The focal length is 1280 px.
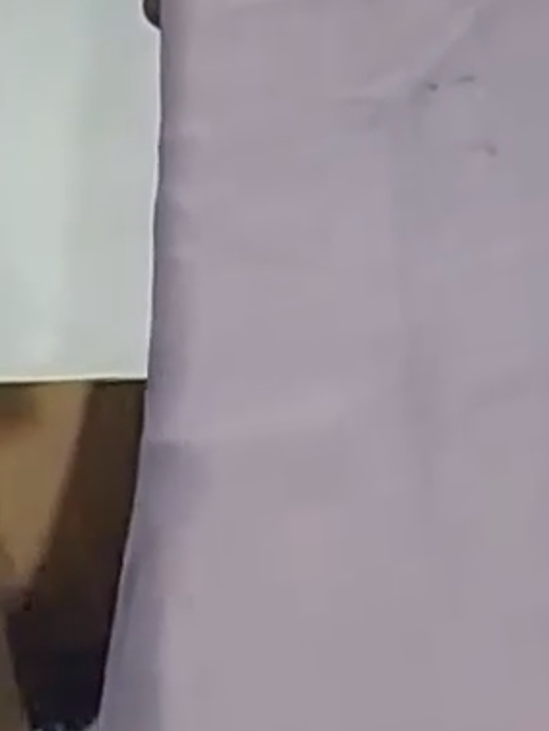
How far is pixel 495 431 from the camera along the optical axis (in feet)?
1.422

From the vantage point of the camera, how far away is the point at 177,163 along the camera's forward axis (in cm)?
52.4

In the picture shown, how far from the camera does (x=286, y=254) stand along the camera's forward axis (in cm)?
47.6

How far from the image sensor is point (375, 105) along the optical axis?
0.536 meters

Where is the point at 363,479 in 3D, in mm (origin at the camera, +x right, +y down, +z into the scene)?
(30, 38, 429)

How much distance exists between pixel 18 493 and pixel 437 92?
1.288 ft

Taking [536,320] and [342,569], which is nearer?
[342,569]

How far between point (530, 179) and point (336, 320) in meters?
0.106

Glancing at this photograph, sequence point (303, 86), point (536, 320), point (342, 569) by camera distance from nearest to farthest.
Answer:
point (342, 569)
point (536, 320)
point (303, 86)

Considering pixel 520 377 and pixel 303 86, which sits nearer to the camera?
pixel 520 377

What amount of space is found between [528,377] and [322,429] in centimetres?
7.5

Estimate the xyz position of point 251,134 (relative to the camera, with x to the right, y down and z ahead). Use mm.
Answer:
(-9, -96, 532)

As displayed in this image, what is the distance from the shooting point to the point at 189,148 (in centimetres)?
52.9

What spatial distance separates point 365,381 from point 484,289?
0.061 m

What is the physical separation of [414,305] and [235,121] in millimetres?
129

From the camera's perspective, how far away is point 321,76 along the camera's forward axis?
0.552 m

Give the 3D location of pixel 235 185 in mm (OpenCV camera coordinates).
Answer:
(-15, -72, 511)

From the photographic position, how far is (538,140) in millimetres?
511

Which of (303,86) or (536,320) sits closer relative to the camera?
(536,320)

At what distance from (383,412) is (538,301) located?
0.247 feet

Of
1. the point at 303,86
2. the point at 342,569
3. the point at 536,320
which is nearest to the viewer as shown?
the point at 342,569

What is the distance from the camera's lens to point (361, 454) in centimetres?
43.3

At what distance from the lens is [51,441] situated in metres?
0.771
